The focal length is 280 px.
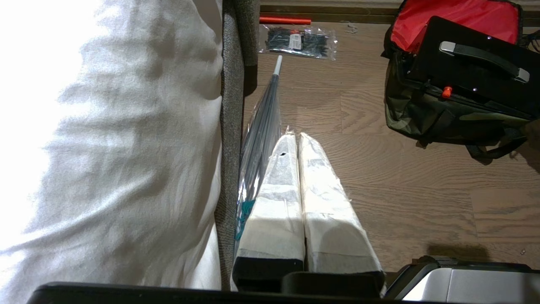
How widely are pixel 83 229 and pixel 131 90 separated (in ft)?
0.275

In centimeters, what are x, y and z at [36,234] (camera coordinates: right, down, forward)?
(-10.5, 3.6, 11.9)

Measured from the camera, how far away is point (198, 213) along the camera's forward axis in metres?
0.253

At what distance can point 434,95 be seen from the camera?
62.1 cm

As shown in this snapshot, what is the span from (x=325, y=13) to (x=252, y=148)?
0.481m

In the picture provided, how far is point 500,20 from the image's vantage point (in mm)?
726

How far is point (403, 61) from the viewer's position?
67.4cm

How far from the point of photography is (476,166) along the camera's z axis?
69.9 centimetres

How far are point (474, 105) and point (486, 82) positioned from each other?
5.8 cm

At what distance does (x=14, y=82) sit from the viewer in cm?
12.6

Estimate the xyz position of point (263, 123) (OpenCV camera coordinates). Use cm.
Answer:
(-2.1, -8.4, 72.4)

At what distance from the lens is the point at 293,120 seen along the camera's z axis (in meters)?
0.749

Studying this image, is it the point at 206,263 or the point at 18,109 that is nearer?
the point at 18,109

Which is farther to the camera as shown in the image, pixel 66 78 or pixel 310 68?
pixel 310 68

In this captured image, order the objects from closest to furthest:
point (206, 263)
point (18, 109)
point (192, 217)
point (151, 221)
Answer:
point (18, 109), point (151, 221), point (192, 217), point (206, 263)

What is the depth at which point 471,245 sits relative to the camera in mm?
647

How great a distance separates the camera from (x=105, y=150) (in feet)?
0.487

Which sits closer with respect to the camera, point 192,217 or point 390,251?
point 192,217

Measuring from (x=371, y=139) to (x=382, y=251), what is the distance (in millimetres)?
281

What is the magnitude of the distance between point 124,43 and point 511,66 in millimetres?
761

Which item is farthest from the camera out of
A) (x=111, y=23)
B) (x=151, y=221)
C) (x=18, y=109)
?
(x=151, y=221)

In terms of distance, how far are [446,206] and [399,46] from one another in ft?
1.465

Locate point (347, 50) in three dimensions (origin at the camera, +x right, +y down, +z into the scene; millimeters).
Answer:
(225, -311, 810)
